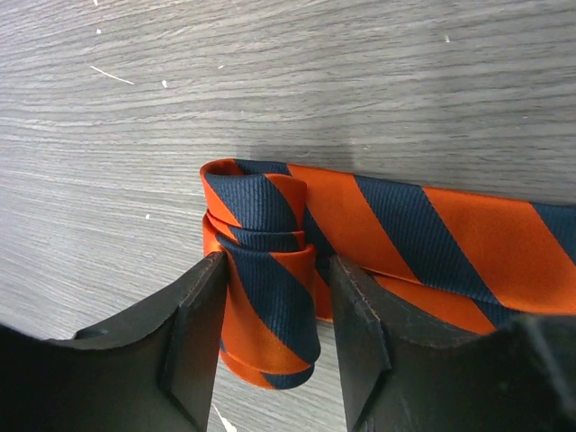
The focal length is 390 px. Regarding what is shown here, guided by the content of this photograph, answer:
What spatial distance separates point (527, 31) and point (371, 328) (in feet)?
0.317

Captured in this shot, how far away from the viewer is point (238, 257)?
0.448ft

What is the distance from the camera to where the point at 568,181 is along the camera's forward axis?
0.114 metres

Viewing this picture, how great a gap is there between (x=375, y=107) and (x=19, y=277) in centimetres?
32.9

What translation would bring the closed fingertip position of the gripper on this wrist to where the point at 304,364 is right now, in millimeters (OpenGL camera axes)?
(10, -36, 6)

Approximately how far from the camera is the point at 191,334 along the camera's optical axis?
0.094 m

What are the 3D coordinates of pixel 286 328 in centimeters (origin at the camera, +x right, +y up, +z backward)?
(0.0, -4.0, -13.9)

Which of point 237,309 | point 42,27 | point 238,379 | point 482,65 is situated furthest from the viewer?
point 42,27

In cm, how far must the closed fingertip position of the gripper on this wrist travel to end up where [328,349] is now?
5.2

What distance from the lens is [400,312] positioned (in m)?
0.090

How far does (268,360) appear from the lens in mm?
140

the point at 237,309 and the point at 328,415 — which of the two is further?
the point at 328,415

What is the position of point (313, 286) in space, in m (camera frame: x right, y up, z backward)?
(0.010, -0.027, -0.148)

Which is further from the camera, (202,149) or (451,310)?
(202,149)

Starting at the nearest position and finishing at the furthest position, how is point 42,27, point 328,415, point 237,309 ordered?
point 237,309 → point 328,415 → point 42,27

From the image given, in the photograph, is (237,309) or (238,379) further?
(238,379)

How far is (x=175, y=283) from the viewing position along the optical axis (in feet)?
0.370

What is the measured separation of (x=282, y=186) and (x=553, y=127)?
3.30 inches

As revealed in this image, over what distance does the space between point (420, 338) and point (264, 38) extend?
0.130 metres

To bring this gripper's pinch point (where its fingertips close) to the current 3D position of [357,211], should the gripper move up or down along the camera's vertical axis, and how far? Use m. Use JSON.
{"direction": "up", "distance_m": 0.021}

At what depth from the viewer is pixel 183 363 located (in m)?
0.086

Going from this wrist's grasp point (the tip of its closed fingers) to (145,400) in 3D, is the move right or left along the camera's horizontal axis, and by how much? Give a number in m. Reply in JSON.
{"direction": "left", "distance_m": 0.020}

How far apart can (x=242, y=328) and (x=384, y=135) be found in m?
0.087

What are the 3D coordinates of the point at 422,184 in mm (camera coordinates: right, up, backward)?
(47, 11, -136)

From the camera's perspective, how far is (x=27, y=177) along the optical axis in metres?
0.279

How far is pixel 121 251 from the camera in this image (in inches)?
9.36

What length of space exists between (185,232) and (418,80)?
13.3 cm
